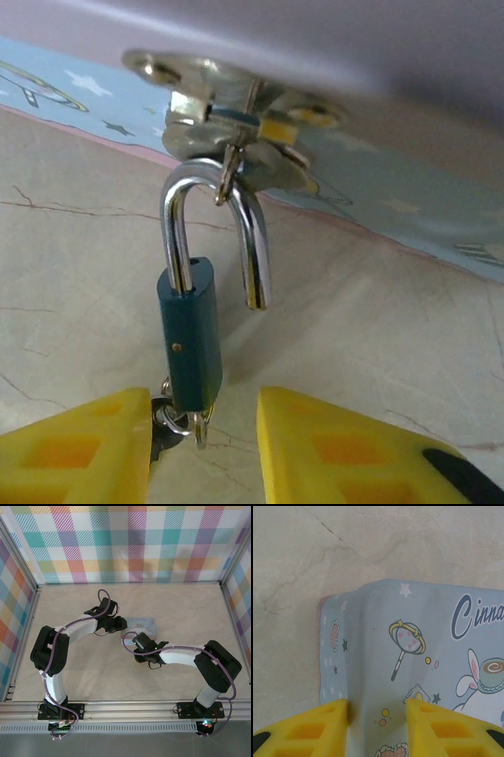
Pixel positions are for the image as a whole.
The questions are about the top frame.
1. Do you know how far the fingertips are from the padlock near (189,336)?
1 inch away.
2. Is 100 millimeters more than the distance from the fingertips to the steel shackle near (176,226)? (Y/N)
Y.
